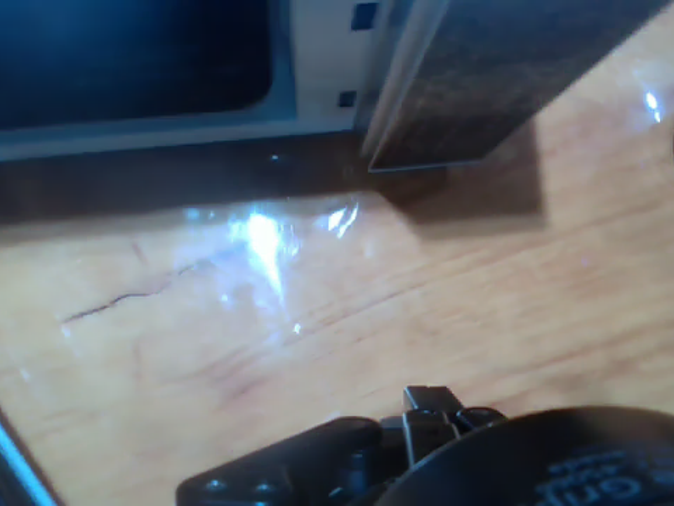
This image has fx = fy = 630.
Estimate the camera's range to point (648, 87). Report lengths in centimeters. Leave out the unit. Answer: 46.6
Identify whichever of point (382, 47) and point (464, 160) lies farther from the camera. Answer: point (464, 160)
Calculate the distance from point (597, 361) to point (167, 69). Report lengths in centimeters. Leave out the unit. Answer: 34.9
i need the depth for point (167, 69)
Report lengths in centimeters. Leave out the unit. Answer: 40.3
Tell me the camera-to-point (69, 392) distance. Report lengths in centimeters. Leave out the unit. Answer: 43.0
